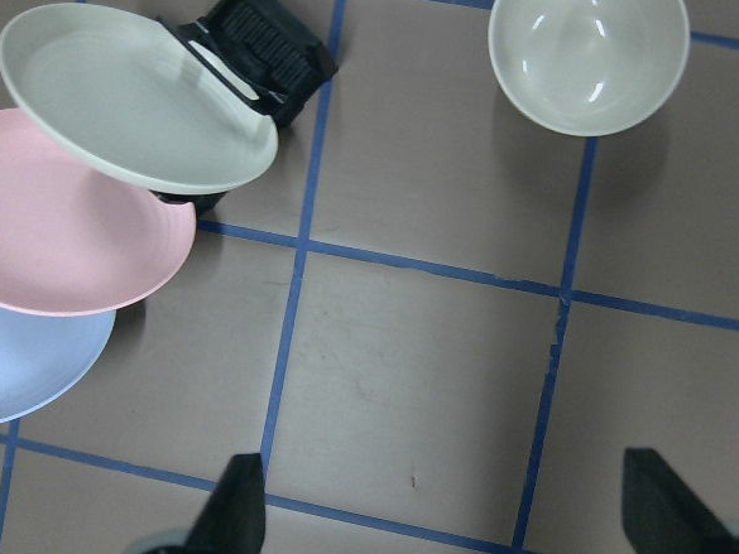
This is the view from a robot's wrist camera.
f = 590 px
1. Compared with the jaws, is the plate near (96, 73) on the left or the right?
Looks like left.
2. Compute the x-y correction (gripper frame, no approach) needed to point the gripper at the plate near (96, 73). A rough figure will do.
The gripper should go 24 centimeters left and 16 centimeters up.
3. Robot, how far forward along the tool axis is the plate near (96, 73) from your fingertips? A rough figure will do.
The plate near (96, 73): 31 centimeters.
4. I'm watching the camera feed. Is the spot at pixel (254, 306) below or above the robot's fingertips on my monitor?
The spot at pixel (254, 306) appears above the robot's fingertips in the camera image.
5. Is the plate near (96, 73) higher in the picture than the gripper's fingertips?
Yes.
